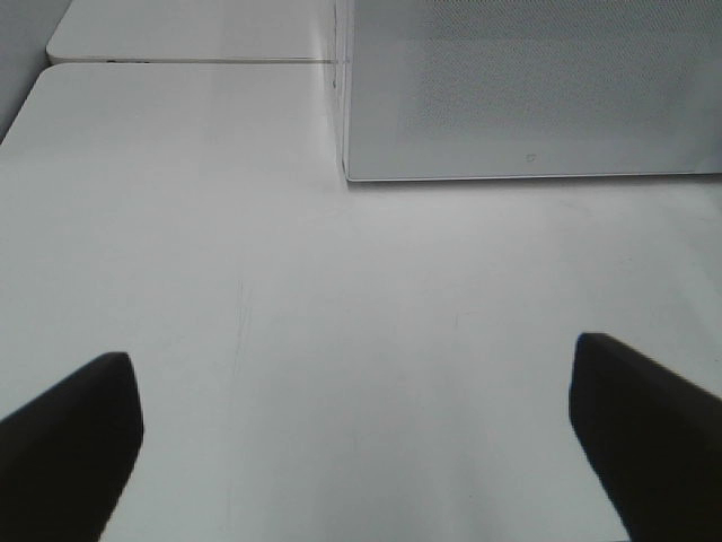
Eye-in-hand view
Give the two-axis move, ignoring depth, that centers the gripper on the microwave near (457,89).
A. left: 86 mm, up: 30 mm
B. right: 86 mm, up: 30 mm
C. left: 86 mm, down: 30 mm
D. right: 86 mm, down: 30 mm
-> B
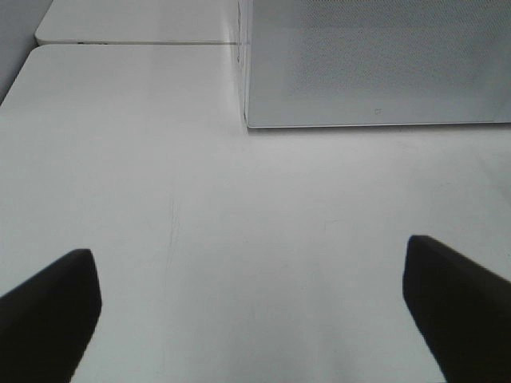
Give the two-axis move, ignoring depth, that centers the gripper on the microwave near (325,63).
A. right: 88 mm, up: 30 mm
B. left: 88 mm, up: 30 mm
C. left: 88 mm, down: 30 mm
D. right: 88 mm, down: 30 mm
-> A
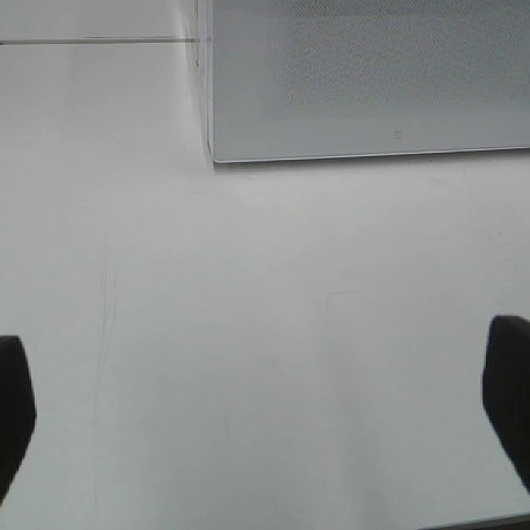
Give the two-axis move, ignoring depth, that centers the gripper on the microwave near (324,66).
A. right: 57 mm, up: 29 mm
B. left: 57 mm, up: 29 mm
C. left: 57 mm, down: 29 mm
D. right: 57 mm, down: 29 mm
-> A
